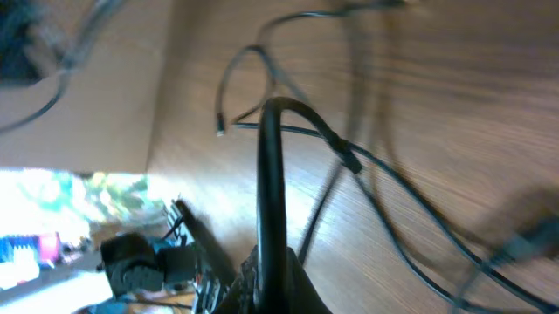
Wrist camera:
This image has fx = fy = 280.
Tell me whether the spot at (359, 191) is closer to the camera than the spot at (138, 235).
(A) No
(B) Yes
(B) Yes
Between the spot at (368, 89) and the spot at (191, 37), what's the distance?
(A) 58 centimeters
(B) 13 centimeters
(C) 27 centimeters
(A) 58 centimeters
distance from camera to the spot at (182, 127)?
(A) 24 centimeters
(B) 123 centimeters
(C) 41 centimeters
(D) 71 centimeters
(D) 71 centimeters
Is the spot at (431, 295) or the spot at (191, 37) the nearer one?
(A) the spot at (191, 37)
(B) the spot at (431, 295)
(B) the spot at (431, 295)
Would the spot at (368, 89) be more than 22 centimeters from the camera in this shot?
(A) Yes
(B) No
(A) Yes
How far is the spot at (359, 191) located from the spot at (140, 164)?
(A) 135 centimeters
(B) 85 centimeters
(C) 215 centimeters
(B) 85 centimeters
